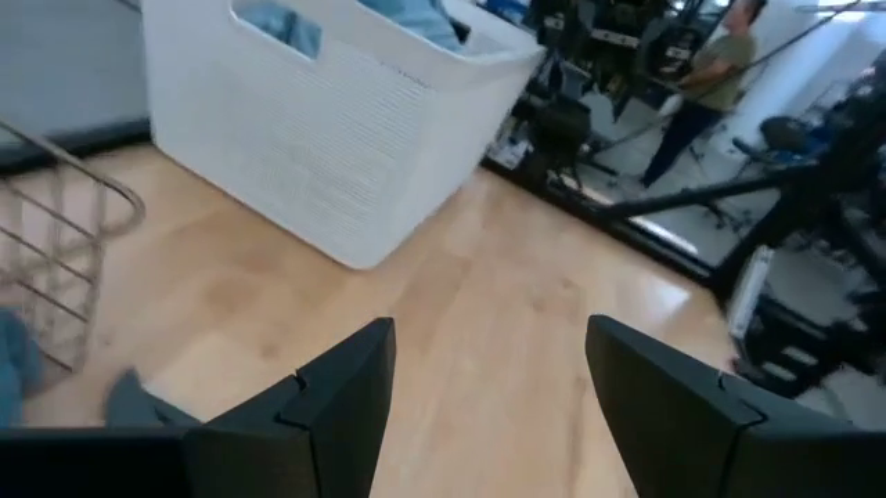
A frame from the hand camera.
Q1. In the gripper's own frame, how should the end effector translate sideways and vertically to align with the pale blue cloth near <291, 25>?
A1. 148 millimeters left and 111 millimeters up

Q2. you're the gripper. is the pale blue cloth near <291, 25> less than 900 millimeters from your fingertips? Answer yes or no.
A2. yes

